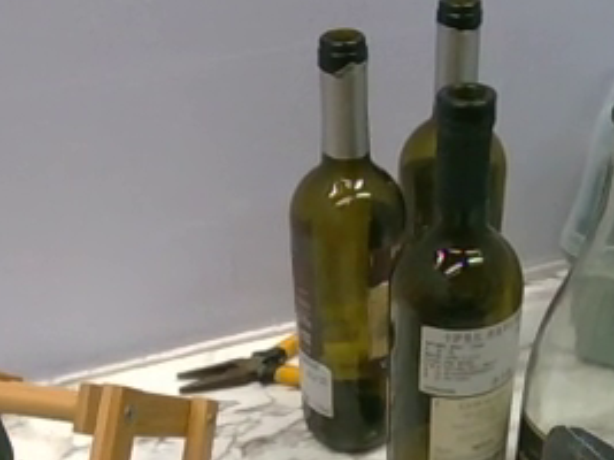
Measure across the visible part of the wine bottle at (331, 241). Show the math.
True span ≈ 7.0 cm
Edges: (290, 241), (401, 241)
Span in the image = 401 − 290 = 111 px
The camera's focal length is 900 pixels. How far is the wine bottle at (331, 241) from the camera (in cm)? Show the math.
Distance from the camera = focal length × true span / span in the image = 900 × 7.0 / 111 = 56.8 cm
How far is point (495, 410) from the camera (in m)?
0.517
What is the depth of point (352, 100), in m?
0.519
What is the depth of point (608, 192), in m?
0.442
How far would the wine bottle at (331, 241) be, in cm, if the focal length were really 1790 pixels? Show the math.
Distance from the camera = focal length × true span / span in the image = 1790 × 7.0 / 111 = 112.9 cm
